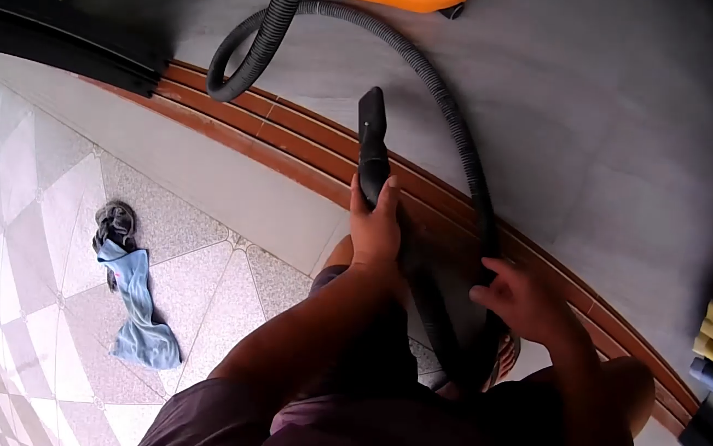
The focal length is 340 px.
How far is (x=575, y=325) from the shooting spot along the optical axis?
1.070 feet

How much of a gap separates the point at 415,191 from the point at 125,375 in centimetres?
103.8

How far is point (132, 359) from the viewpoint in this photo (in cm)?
77.7

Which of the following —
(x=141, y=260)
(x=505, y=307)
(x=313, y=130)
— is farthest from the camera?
(x=141, y=260)

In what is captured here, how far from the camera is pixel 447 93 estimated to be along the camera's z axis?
26.29 inches

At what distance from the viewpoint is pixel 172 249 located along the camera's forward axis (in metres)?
0.78

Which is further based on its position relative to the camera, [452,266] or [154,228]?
[154,228]

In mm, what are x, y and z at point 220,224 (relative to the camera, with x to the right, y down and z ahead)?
(-325, -3, 767)

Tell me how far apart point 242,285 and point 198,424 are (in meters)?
0.57

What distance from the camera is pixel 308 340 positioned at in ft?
1.18

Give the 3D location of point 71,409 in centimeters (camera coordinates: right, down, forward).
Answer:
(-124.3, 77.2, 89.9)

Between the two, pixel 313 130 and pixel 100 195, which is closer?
pixel 313 130

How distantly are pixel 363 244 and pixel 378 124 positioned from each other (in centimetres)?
24.5

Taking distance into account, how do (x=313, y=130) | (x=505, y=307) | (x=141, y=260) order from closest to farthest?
(x=505, y=307)
(x=313, y=130)
(x=141, y=260)

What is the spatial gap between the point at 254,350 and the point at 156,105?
77.2cm

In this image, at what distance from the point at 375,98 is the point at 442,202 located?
23.9cm

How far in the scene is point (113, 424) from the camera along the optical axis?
0.85m

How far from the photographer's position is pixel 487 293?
0.41 metres

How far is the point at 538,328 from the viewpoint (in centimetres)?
34.1

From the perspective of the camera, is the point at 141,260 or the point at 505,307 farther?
the point at 141,260

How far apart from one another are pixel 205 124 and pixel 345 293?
0.60 m

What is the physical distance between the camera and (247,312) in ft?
2.50

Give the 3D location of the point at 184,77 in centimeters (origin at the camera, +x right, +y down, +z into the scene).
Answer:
(-42.8, -39.7, 73.8)
